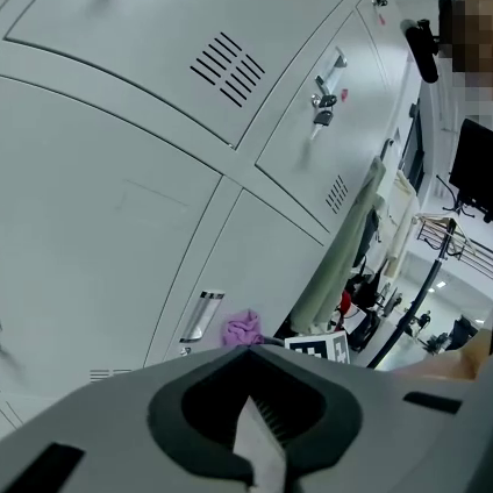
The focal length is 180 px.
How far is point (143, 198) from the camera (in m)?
0.147
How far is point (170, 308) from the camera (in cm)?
22.3
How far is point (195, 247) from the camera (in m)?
0.204
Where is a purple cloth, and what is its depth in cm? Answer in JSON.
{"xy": [240, 328], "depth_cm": 30.2}
